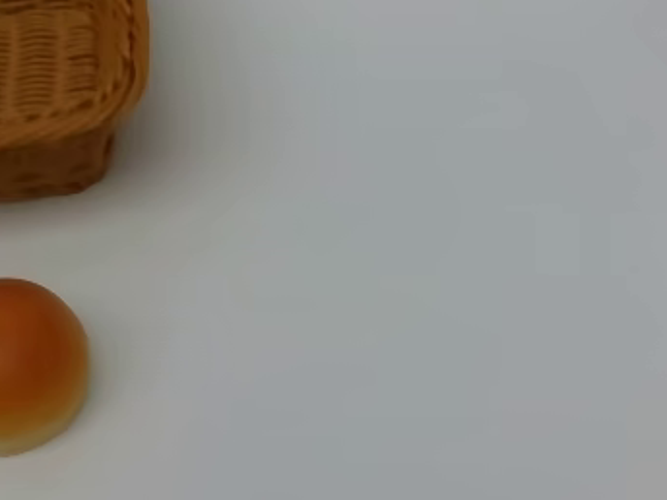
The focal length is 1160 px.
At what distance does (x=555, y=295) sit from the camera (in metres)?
0.485

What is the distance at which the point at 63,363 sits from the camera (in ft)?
1.405

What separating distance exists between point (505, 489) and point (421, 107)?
8.30 inches

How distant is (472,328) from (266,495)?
11.0 cm

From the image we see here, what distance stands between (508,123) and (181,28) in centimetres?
18.3

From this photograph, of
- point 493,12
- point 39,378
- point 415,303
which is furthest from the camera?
point 493,12

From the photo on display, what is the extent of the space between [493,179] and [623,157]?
0.059 metres

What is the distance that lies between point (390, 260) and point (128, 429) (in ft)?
0.438

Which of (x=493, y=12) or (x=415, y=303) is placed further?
(x=493, y=12)

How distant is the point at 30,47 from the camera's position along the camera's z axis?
1.957 ft

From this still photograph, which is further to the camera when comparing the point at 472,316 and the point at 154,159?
the point at 154,159

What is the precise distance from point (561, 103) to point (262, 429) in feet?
0.746

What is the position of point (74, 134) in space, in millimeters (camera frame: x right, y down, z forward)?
(-106, -48, 475)

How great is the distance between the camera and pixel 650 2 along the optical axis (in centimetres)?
61.5

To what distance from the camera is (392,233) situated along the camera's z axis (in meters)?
0.512

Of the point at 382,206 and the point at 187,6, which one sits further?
the point at 187,6

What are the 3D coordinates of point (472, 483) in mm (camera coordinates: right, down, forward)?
(50, 84, 426)

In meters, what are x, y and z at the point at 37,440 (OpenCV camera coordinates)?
(-0.112, 0.072, 0.437)

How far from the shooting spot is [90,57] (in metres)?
0.587

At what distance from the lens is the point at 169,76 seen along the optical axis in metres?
0.592

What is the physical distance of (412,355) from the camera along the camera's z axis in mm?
467

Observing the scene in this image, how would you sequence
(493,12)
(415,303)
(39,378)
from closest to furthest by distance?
(39,378) < (415,303) < (493,12)

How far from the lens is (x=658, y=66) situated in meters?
0.580
